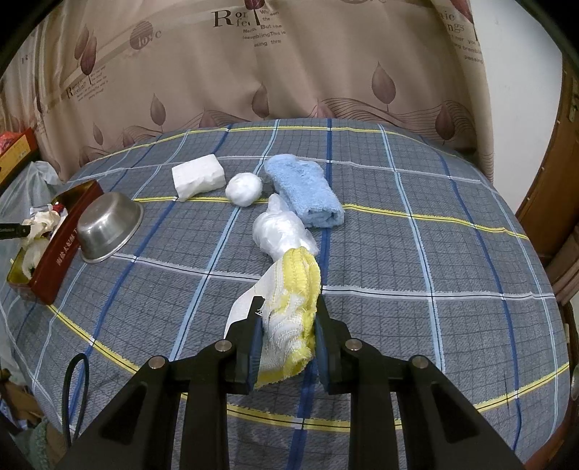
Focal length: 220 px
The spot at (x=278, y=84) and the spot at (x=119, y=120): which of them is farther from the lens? spot at (x=119, y=120)
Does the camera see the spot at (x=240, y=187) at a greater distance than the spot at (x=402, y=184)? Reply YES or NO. NO
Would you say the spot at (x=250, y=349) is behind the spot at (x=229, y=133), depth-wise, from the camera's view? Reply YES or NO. NO
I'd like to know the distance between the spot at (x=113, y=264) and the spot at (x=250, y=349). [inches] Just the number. 9.5
